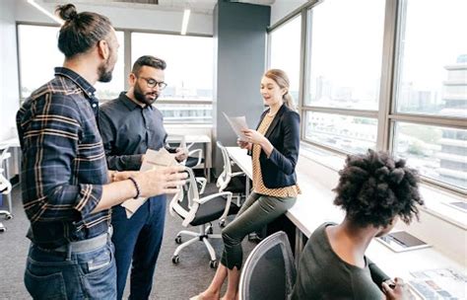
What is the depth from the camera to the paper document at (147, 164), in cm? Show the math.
Edges: (167, 150), (120, 205)
Real size across the line of sight ~ 27.2 cm
Size in the image = sqrt((167 - 120)**2 + (205 - 150)**2) = 72 px
Focal length ~ 330 px
Depth = focal length * real size / size in the image = 330 * 27.2 / 72 = 124.7 cm
